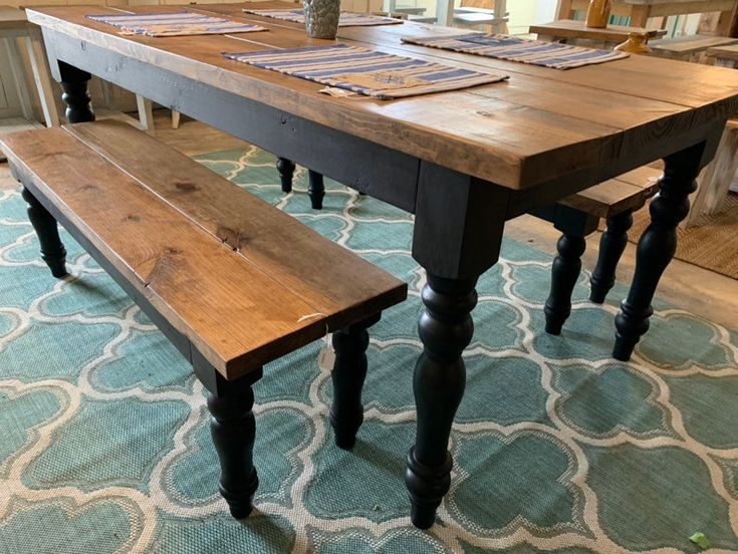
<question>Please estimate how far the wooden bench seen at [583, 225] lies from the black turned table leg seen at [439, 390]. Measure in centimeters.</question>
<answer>roughly 76 cm</answer>
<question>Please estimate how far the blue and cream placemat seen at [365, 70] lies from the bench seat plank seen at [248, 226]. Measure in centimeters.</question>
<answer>roughly 46 cm</answer>
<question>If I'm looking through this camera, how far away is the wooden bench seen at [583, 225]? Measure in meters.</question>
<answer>2.25 m, roughly.</answer>
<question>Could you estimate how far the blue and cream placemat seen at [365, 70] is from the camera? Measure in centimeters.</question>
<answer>Close to 184 cm.</answer>
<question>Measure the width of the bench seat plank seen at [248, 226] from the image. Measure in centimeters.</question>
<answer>Something like 13 cm.</answer>
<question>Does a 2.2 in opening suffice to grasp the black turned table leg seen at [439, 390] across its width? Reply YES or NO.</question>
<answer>NO</answer>
